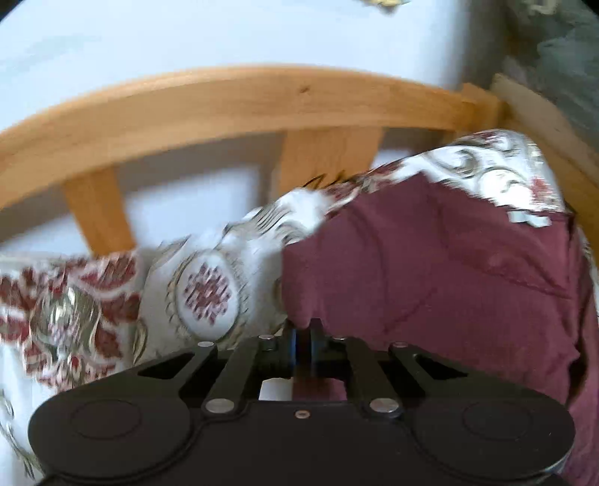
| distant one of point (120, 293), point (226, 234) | Point (226, 234) |
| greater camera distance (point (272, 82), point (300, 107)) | Point (300, 107) |
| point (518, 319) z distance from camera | 7.7 inches |
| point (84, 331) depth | 6.5 inches |
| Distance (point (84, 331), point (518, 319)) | 14.6 inches |
